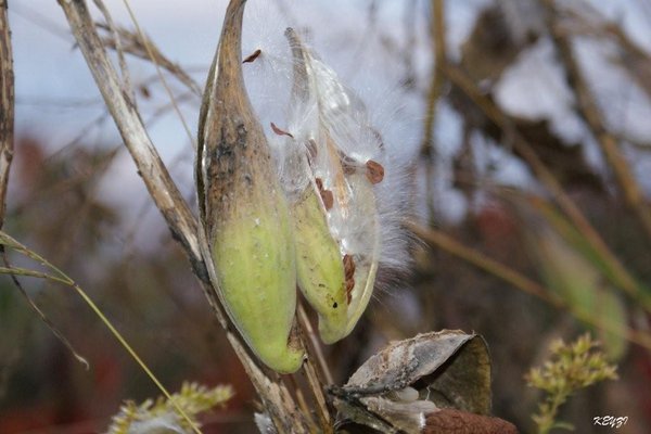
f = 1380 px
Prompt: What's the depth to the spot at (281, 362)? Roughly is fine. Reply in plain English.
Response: Roughly 38 centimeters from the viewpoint.

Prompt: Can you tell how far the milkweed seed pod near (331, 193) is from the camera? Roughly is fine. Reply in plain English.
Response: 39 centimeters.

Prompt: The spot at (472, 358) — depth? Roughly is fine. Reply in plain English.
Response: Depth: 41 centimeters.

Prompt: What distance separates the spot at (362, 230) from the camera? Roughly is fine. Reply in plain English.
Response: 40 centimeters, roughly.

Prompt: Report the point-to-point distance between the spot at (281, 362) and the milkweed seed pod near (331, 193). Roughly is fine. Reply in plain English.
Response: Best guess: 5 centimeters.

